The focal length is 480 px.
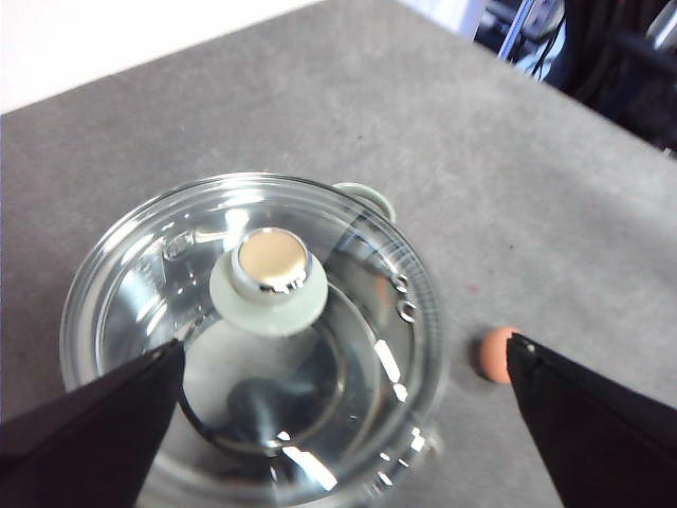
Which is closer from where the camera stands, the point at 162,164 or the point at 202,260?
the point at 202,260

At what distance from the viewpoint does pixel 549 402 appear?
0.360 ft

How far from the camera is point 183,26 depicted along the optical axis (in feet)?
2.246

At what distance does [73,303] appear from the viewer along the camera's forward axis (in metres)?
0.298

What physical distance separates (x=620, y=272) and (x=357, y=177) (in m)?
0.338

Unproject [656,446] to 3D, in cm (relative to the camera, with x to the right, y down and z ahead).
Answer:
(5.1, 3.1, 7.9)

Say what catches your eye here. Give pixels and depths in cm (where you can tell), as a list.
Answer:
- lid (255,339)
- knob (267,277): 26.7 cm

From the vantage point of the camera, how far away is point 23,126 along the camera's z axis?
1.823ft

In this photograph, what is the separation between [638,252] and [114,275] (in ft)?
1.945

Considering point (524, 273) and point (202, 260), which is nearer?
point (202, 260)

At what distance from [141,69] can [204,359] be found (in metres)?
0.447

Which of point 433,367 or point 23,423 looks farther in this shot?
point 433,367

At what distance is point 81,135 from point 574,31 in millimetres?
1283

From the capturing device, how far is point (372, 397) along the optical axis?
349 mm

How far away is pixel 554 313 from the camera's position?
52.7 cm

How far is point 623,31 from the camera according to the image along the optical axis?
123.1 centimetres

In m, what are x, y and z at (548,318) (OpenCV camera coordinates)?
(0.219, 0.069, 0.522)

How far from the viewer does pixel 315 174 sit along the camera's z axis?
0.591 meters
